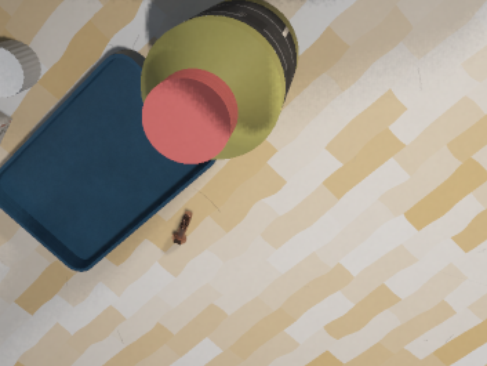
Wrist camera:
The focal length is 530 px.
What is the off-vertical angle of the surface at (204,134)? Approx. 90°
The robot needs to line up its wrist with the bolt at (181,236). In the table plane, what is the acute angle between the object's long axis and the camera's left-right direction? Approx. 69°
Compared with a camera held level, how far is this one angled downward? Approx. 63°
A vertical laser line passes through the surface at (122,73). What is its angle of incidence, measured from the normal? Approx. 0°
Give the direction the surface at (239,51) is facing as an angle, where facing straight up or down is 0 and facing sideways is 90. Approx. 56°
